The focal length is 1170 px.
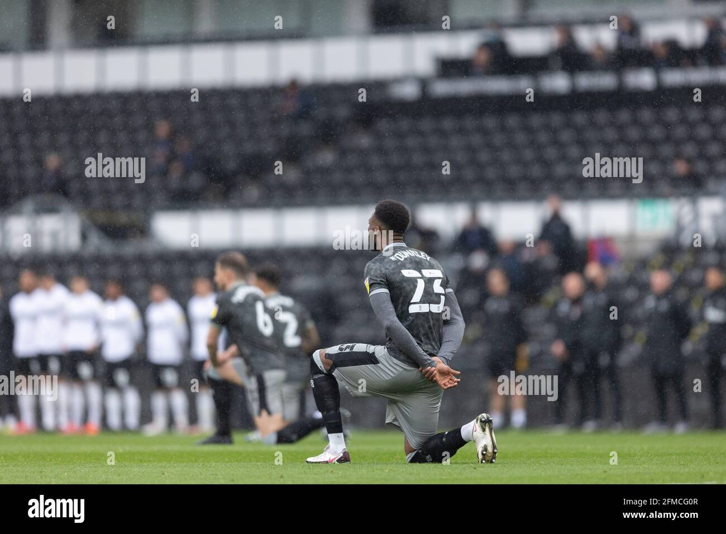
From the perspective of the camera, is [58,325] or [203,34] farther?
[203,34]

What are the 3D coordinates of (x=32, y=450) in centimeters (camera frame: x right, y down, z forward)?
(-352, 195, 1240)

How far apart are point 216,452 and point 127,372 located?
8026 mm

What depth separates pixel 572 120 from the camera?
25047mm

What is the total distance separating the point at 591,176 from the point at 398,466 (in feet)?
50.7

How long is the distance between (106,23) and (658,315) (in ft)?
64.2

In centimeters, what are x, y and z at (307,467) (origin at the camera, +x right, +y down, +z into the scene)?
(-41, 148, 862)

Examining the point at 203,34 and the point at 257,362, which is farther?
the point at 203,34

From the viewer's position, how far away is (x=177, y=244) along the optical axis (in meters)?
24.5

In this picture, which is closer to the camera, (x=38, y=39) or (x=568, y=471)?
(x=568, y=471)

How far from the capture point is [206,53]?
30.0 meters

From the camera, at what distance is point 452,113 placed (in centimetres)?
2630

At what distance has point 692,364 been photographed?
17.1 meters

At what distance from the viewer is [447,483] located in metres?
7.12

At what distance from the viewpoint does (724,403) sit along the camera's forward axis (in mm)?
16859

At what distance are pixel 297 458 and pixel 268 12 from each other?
74.5ft

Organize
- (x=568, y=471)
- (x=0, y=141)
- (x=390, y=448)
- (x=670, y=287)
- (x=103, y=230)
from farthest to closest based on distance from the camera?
(x=0, y=141)
(x=103, y=230)
(x=670, y=287)
(x=390, y=448)
(x=568, y=471)

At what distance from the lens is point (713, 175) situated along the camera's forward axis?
2294cm

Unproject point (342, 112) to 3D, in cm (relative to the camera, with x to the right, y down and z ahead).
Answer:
(-50, -366, 2764)

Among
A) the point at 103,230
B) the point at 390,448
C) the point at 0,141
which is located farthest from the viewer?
the point at 0,141

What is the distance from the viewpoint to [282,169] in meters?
26.7

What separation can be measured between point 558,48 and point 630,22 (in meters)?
1.61

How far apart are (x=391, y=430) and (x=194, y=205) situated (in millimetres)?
8683
